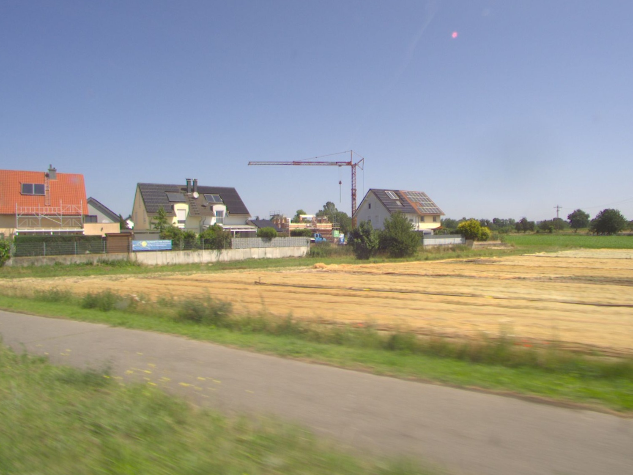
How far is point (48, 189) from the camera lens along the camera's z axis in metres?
51.3

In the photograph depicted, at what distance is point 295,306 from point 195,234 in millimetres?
36619

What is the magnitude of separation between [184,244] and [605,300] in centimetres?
4126

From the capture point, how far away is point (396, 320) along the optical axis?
10688 mm

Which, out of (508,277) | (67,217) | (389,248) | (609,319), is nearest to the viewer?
(609,319)

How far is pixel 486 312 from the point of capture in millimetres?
12903

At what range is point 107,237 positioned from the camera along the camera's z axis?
148 ft

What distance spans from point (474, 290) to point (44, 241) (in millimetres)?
40008

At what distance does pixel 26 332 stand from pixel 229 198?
5696 centimetres

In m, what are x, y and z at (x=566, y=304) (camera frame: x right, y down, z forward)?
(9.29, 2.39, 15.04)

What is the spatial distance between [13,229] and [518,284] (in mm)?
51014

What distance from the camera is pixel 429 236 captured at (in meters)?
69.2

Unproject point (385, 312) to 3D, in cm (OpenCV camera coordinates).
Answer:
(212, 221, 1259)

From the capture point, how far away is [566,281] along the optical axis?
2526 centimetres

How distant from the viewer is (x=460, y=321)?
11.2m

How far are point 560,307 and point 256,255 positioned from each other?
136 ft

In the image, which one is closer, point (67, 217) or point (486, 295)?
point (486, 295)

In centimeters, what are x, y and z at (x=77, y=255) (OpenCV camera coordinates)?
(-2363, 176, 4198)

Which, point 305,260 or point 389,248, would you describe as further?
point 389,248

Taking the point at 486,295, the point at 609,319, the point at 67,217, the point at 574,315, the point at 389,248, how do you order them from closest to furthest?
1. the point at 609,319
2. the point at 574,315
3. the point at 486,295
4. the point at 67,217
5. the point at 389,248

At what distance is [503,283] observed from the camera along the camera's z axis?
22.6 meters

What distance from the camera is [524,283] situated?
2270 centimetres

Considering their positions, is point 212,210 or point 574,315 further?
point 212,210
